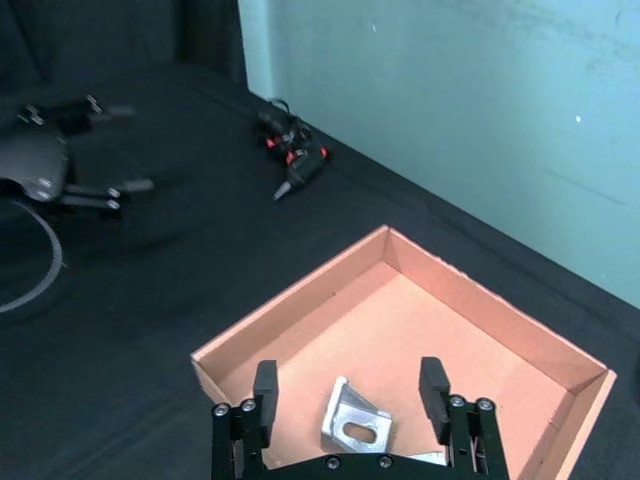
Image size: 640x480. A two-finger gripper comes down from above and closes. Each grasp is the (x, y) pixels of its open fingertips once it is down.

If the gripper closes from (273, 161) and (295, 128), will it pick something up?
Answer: Yes

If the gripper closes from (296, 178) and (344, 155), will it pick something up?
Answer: No

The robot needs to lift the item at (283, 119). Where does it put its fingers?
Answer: [[275, 160], [324, 140]]

